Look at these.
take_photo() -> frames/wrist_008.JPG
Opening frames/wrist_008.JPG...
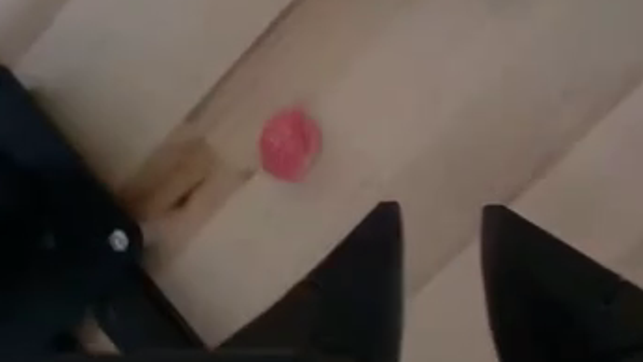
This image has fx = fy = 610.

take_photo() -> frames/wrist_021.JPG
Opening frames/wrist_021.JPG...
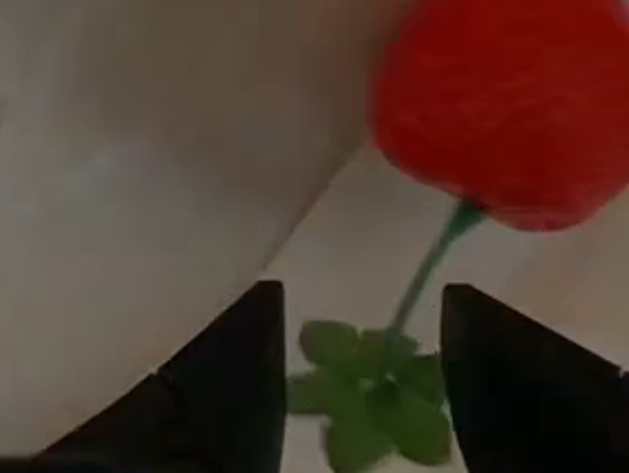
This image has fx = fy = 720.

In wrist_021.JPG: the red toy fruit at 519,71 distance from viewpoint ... 8.2 cm
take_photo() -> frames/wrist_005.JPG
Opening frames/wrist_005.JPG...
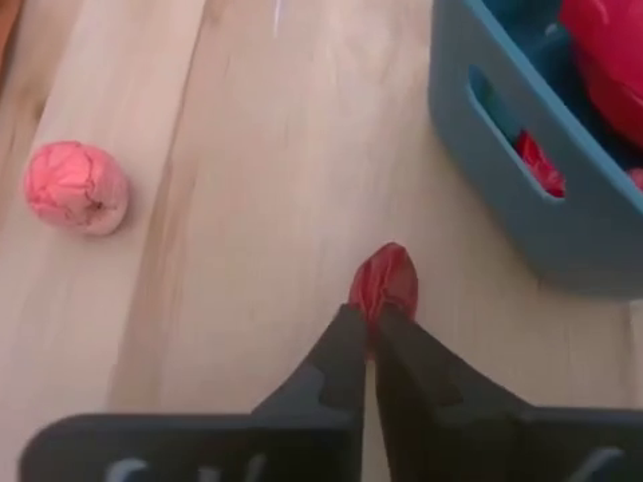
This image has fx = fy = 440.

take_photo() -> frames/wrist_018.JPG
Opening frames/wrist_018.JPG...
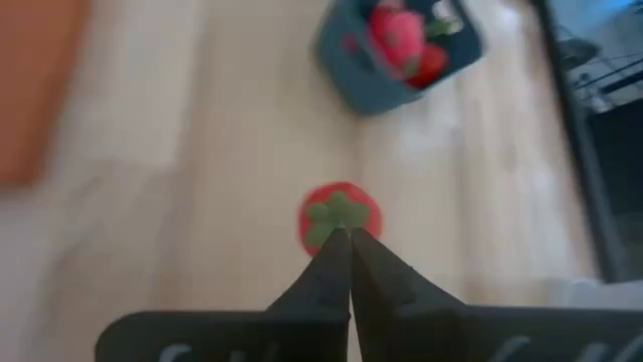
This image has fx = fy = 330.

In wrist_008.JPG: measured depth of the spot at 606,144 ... 24.9 cm
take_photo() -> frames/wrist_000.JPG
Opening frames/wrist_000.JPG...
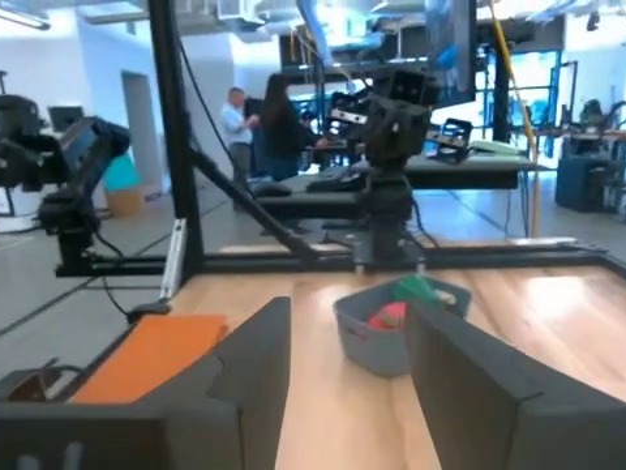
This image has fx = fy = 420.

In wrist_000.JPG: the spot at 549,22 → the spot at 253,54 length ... 337.7 cm
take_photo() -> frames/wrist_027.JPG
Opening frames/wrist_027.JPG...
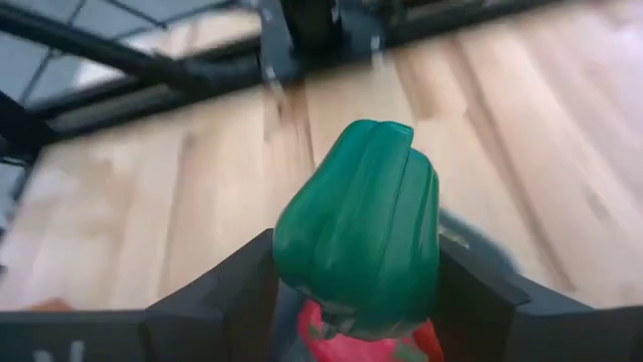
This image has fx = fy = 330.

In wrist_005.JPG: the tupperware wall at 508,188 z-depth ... 9.9 cm
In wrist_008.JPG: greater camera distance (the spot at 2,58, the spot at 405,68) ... the spot at 2,58
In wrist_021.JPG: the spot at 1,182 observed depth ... 10.6 cm
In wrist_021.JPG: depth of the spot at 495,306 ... 9.6 cm
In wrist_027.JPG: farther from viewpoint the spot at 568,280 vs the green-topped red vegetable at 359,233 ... the spot at 568,280
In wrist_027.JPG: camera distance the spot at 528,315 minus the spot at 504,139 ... -19.6 cm
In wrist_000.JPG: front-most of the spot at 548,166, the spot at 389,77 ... the spot at 389,77
